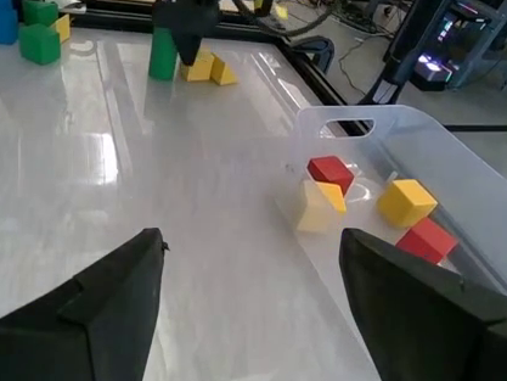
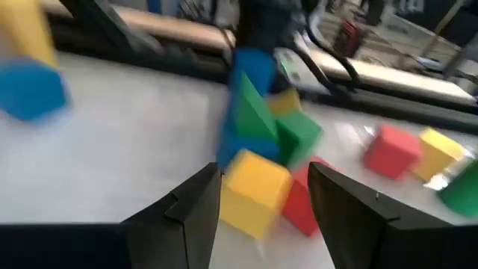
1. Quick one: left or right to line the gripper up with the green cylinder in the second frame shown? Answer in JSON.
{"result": "right"}
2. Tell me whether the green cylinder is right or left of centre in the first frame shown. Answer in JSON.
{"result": "left"}
